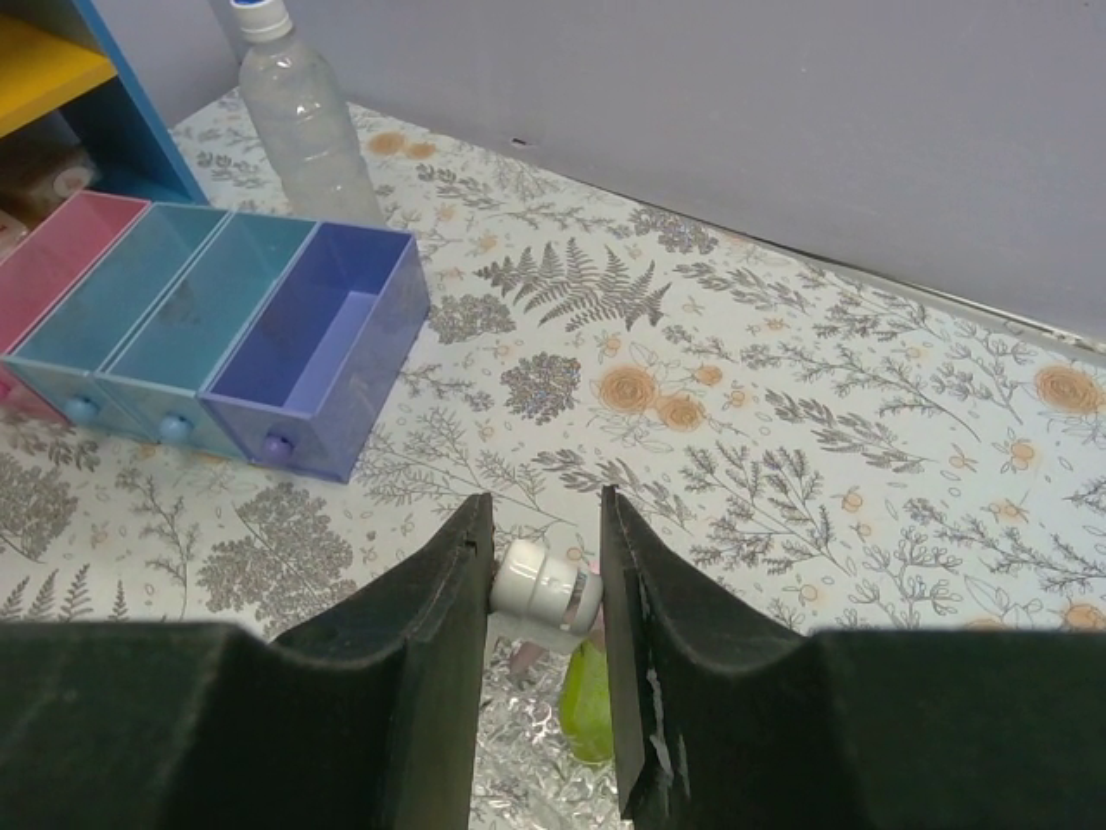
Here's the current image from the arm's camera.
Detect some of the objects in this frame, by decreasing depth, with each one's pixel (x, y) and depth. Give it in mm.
1. pink plastic drawer: [52, 258]; 527 mm
2. blue and yellow shelf: [61, 59]; 517 mm
3. purple plastic drawer: [303, 391]; 487 mm
4. teal plastic drawer: [61, 358]; 466 mm
5. teal plastic drawer: [159, 374]; 461 mm

